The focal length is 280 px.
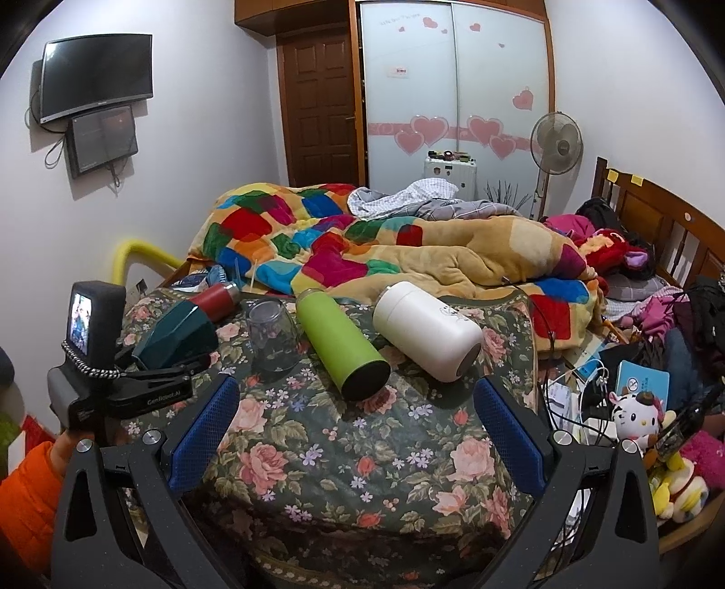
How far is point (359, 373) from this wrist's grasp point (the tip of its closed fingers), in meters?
0.176

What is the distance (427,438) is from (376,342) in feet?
0.544

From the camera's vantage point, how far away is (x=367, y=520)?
0.213 meters

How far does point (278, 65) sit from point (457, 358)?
125.35 inches

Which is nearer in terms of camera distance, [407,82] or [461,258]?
[461,258]

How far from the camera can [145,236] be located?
1226 mm

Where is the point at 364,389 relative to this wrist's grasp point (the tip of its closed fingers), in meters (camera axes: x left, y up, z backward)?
(-0.012, -0.070, -0.191)

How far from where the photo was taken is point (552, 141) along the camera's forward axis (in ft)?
3.852

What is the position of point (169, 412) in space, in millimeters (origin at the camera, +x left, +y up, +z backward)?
(267, -163, -319)

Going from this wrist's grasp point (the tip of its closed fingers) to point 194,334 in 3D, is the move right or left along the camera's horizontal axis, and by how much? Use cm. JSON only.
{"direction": "left", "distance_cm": 16.5}

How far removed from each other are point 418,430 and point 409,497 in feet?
0.272

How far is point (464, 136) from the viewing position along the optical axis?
5.715ft

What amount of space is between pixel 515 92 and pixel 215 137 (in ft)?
7.573

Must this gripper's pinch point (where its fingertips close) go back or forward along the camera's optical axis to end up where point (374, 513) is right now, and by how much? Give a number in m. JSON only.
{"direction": "forward", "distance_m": 0.090}

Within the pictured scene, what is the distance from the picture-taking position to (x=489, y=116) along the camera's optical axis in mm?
1597

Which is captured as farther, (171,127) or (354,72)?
(354,72)

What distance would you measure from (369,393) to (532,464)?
27.4 centimetres

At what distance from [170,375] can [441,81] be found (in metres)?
2.292

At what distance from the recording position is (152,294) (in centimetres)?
68.0

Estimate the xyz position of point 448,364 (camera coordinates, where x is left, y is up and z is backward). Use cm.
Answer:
(-10.7, -7.2, -29.7)

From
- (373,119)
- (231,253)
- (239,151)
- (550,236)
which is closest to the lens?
(550,236)

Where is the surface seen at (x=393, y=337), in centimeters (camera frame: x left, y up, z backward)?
(-5.1, -4.8, -35.7)

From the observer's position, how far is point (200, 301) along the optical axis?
0.437m

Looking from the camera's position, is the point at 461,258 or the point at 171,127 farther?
the point at 171,127

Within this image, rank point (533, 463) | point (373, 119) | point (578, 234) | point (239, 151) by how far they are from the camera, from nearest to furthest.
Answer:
point (533, 463), point (578, 234), point (373, 119), point (239, 151)

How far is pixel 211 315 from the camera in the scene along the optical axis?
0.445 metres

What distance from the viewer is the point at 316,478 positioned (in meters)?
0.253
